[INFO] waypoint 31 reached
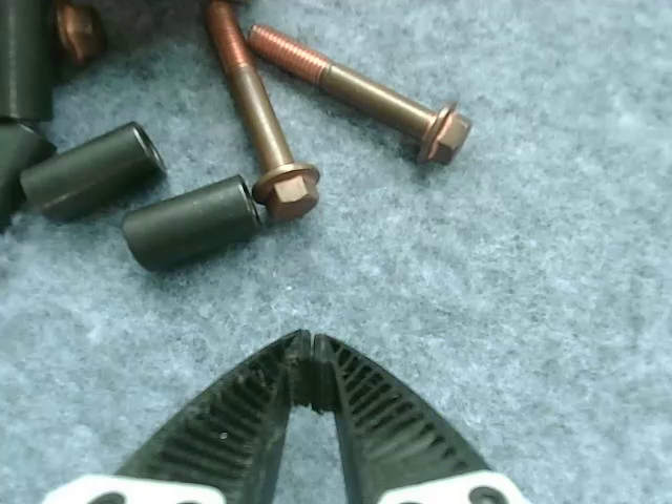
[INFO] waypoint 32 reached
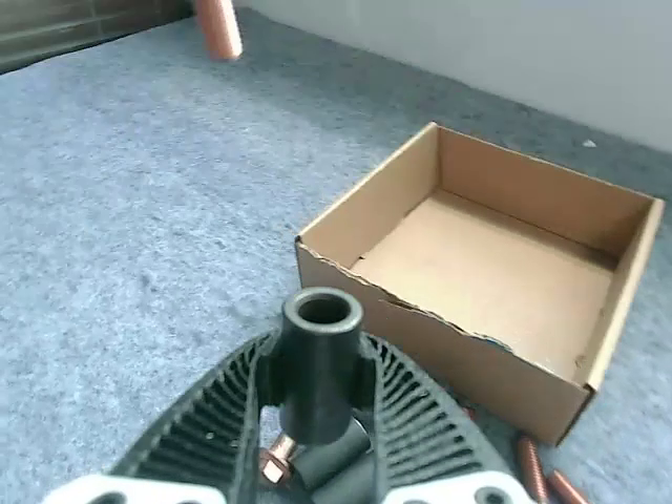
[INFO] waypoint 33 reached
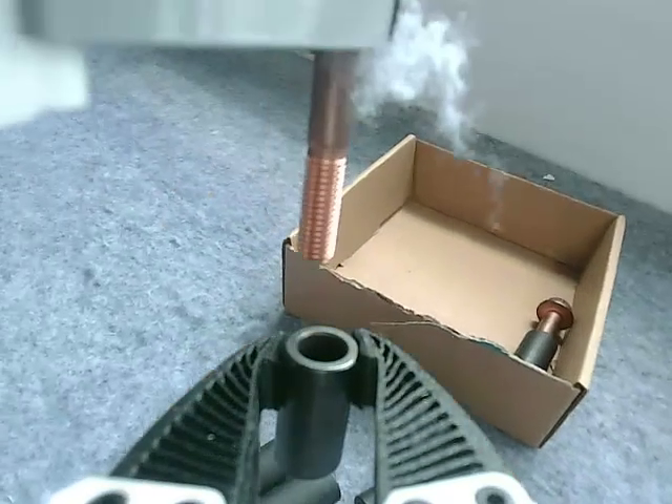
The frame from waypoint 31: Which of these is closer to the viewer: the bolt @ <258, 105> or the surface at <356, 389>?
The surface at <356, 389> is in front.

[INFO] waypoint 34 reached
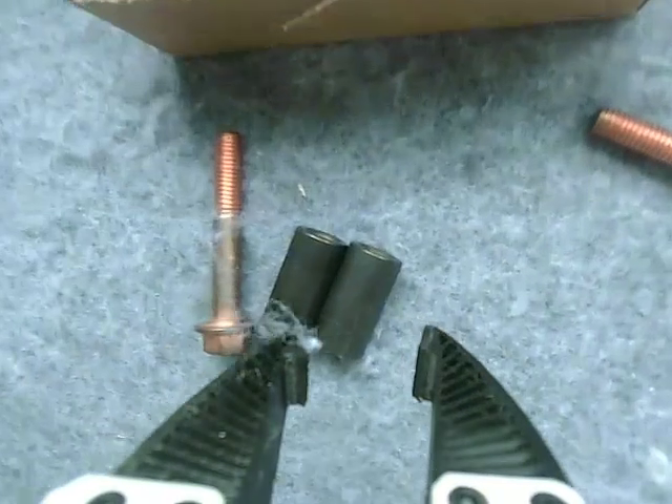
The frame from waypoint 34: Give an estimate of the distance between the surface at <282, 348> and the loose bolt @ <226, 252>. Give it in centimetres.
About 5.6 cm.

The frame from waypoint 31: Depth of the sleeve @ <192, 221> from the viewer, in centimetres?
About 12.9 cm from the camera.

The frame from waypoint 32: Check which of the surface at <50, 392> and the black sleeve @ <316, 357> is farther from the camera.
The surface at <50, 392> is farther.

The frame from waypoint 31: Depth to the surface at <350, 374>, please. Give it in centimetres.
About 10.9 cm from the camera.

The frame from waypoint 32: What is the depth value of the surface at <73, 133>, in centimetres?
Around 43.6 cm.

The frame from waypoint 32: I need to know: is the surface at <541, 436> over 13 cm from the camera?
Yes

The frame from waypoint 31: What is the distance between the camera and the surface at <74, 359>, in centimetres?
13.6 cm, roughly.

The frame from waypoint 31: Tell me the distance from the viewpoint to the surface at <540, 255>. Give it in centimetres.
It's about 14.4 cm away.

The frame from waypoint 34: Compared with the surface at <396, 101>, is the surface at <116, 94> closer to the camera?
No

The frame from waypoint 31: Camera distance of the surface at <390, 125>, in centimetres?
Roughly 14.4 cm from the viewpoint.

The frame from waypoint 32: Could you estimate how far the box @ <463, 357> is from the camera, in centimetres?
Close to 22.1 cm.

